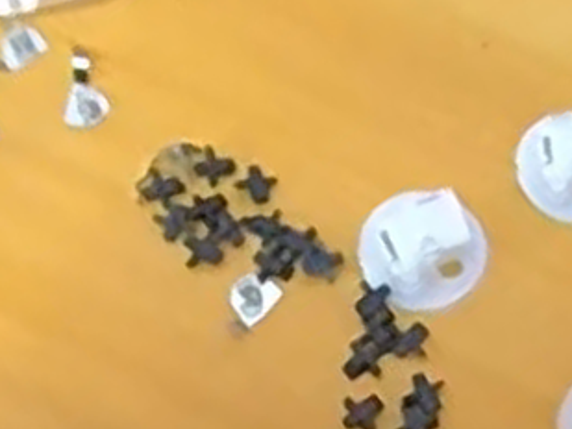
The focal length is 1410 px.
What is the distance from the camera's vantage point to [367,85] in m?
0.396

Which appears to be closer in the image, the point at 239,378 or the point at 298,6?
the point at 239,378

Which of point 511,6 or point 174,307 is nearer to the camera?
point 174,307

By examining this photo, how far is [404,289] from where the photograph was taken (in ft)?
1.196

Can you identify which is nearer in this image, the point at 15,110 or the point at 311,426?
the point at 311,426

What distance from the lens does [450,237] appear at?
36.1 centimetres

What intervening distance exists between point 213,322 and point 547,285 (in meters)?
0.088

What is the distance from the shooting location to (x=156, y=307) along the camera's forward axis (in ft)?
1.215

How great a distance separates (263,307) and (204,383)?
2.6cm

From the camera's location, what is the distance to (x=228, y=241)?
0.376 meters

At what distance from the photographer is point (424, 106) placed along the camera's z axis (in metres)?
0.392

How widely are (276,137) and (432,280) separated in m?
0.061

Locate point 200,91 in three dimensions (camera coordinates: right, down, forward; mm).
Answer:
(-23, -34, 397)

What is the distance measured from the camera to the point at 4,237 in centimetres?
38.3

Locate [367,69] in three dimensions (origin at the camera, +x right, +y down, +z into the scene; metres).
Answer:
(0.023, -0.041, 0.398)

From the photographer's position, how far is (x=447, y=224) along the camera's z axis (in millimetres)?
361

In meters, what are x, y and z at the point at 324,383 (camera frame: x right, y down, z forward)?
(0.010, 0.043, 0.357)

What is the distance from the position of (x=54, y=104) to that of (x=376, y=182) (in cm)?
9.2

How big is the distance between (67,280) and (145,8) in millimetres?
84

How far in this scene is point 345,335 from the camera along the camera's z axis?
36.2 centimetres

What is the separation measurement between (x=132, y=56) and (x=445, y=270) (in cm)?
11.0
